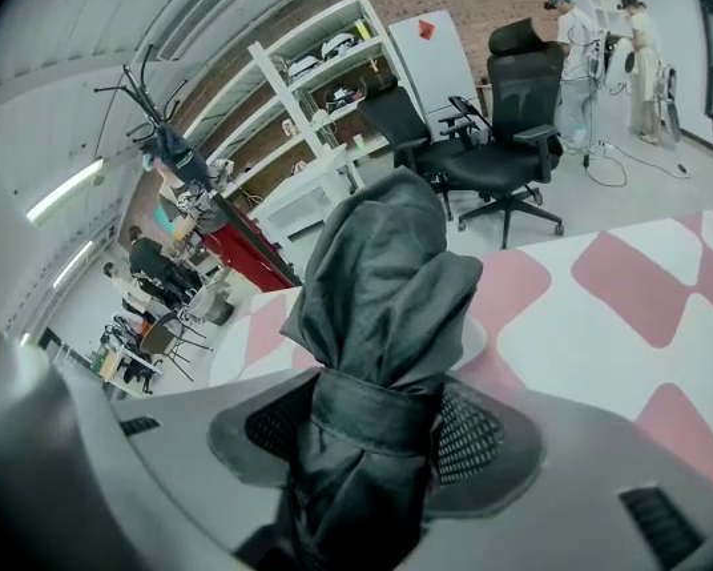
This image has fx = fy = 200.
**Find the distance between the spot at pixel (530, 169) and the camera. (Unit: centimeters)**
63.7

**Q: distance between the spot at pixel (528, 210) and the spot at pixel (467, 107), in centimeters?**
88.9

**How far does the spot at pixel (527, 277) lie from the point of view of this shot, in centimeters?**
12.1

